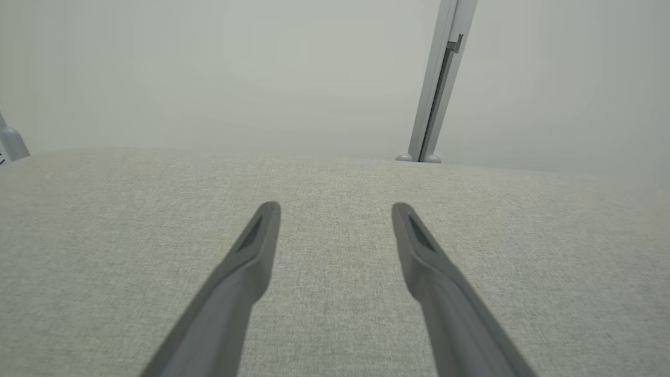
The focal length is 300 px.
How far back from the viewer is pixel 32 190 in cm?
29.8

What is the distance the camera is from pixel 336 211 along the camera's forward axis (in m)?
0.280

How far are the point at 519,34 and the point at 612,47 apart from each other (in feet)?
0.664

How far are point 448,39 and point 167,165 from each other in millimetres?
550

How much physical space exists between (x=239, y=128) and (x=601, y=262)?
65.9cm

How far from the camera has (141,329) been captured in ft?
0.575

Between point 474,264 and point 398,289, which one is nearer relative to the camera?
point 398,289

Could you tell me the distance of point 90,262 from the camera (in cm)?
21.6

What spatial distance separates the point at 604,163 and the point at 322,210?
789mm

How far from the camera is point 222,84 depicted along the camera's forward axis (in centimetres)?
62.9

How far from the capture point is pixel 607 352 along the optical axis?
0.170m

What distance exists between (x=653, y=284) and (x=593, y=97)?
57.2 centimetres

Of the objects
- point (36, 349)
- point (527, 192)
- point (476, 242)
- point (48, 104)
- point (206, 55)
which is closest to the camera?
point (36, 349)

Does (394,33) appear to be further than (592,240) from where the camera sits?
Yes

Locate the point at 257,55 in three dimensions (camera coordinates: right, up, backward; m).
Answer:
(-0.156, 0.269, -0.596)

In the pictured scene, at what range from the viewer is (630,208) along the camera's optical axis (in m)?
0.319

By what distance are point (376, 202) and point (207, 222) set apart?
0.158 metres

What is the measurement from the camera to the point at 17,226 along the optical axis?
9.76 inches

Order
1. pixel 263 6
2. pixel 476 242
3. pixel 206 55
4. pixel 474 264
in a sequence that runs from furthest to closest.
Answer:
pixel 206 55, pixel 263 6, pixel 476 242, pixel 474 264

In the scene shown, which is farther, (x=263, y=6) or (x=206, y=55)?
(x=206, y=55)

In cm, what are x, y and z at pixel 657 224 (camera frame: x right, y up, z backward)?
(35.3, -4.0, -29.4)

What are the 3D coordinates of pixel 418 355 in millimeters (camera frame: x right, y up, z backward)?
(48, -97, -167)

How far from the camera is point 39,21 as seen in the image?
0.575 m
